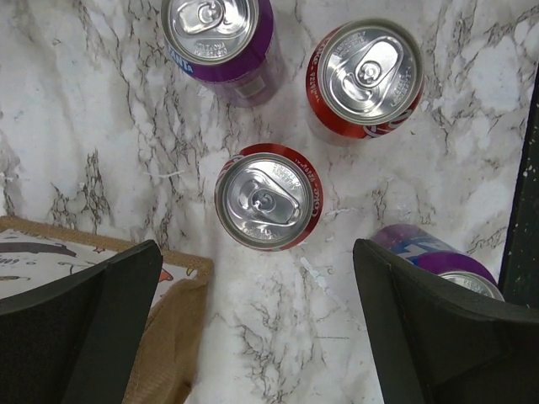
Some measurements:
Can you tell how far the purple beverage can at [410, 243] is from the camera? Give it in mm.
around 223 mm
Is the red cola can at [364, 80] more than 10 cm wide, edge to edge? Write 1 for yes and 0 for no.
0
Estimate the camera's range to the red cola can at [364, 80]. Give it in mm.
around 170 mm
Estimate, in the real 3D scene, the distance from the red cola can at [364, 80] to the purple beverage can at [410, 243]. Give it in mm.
around 115 mm
